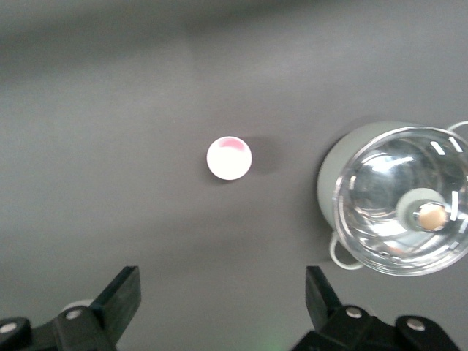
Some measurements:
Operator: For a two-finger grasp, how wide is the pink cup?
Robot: 0.086 m
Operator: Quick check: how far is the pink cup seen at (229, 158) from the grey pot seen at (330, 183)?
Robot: 0.191 m
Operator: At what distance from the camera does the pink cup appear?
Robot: 0.546 m
